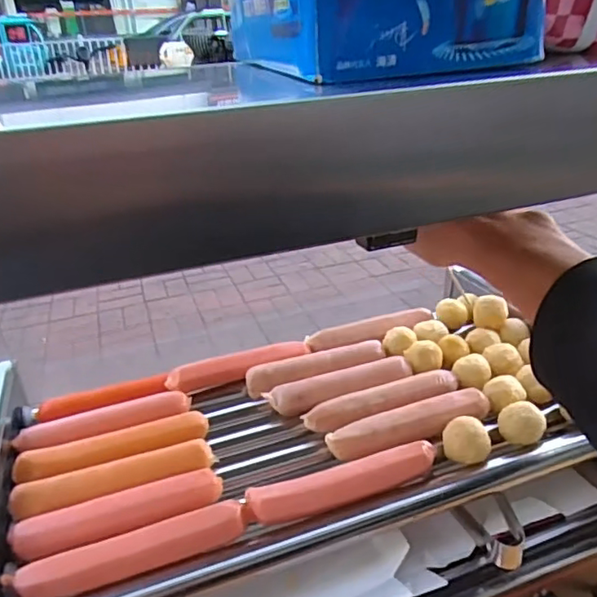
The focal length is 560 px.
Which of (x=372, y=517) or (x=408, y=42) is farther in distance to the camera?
(x=372, y=517)

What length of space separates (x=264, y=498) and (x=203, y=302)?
2.109m

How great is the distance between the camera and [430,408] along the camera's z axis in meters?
0.443

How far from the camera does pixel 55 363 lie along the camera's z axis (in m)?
2.031

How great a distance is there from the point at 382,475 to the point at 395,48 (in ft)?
0.917

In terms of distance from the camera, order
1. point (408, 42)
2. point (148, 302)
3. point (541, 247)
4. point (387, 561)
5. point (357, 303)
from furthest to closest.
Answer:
point (148, 302) → point (357, 303) → point (387, 561) → point (541, 247) → point (408, 42)

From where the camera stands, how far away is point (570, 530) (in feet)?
1.503

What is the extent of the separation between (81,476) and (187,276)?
93.79 inches

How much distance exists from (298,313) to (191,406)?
69.30 inches

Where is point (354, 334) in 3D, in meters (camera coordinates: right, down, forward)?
(0.057, 0.037, 0.567)

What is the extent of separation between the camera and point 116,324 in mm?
2316

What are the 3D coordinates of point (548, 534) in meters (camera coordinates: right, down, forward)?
(0.204, 0.193, 0.458)

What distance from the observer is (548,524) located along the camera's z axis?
46.0 centimetres

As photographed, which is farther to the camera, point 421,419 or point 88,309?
point 88,309

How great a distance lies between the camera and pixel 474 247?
0.401 m

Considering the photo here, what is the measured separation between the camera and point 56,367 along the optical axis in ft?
6.563

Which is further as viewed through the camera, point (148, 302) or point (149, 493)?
point (148, 302)

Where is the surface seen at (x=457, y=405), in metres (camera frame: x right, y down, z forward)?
(0.127, 0.085, 0.446)

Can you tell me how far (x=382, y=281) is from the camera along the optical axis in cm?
249.6

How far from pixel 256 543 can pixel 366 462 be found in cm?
9.3

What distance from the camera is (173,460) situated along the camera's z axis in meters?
0.418

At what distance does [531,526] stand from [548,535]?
15 millimetres

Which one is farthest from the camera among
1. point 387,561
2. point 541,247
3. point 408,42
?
point 387,561
